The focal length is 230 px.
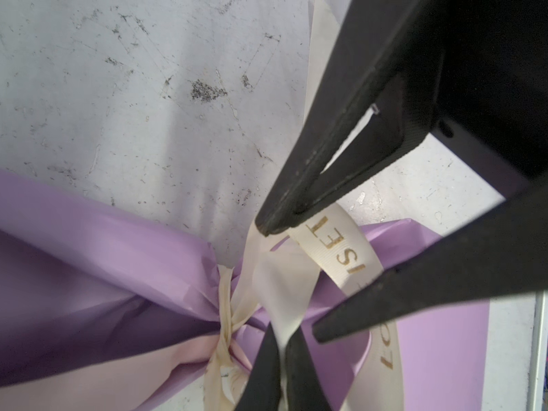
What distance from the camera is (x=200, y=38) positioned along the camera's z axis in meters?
0.189

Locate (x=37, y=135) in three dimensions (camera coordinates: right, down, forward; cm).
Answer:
(-16.9, -4.7, 17.6)

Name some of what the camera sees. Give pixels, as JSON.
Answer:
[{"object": "cream ribbon", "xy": [333, 245]}]

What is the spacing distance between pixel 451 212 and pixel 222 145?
20.6 cm

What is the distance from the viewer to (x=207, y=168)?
18.4cm

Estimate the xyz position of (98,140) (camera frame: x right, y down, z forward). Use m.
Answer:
(-0.129, -0.045, 0.179)

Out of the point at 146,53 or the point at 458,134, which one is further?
the point at 146,53

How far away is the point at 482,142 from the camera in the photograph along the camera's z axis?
72 mm

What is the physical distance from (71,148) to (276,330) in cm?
19.3

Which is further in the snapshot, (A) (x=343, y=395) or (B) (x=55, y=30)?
(B) (x=55, y=30)

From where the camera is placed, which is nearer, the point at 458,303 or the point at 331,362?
the point at 458,303

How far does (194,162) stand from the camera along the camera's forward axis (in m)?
0.184

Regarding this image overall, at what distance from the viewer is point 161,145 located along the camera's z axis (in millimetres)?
182

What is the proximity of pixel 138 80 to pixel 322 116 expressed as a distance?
18.2 centimetres

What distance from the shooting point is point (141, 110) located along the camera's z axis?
0.598 ft

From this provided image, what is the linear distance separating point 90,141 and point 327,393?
210 mm

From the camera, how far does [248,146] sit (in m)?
0.187

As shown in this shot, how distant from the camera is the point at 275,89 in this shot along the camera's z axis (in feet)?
0.629
